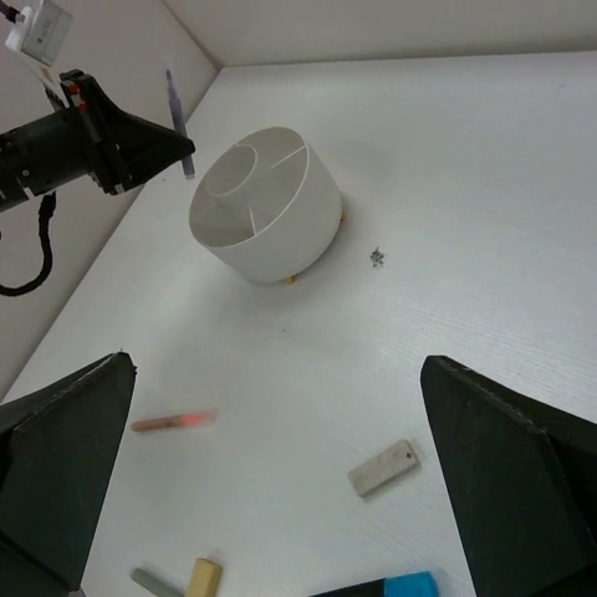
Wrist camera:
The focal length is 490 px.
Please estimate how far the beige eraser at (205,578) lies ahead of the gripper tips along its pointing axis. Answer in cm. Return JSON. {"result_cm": 0.7}
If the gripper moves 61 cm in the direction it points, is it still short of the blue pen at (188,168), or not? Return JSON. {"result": false}
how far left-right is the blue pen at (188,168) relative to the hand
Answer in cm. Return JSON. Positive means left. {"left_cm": 8.9}
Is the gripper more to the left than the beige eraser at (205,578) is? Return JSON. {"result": false}
